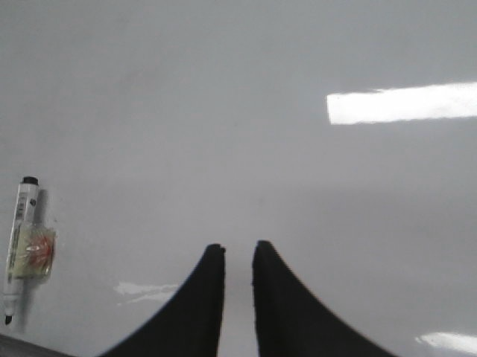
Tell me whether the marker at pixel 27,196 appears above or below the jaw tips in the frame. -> Above.
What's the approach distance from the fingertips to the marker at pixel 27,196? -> 0.229 m.
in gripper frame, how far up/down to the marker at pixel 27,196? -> Down by 0.078 m.
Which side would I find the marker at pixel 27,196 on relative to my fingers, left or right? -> Left.
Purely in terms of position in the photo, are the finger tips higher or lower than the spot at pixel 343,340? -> Higher.
